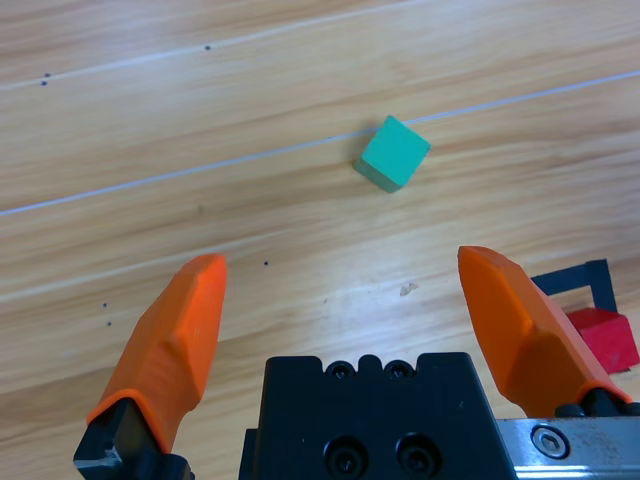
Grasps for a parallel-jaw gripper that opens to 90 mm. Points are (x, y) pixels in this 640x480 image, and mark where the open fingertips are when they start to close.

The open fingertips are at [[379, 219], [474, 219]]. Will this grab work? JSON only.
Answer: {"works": false, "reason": "misses"}

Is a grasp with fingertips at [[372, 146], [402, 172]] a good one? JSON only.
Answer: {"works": false, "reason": "too_narrow"}

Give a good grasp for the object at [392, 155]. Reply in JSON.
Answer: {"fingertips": [[356, 137], [418, 181]]}

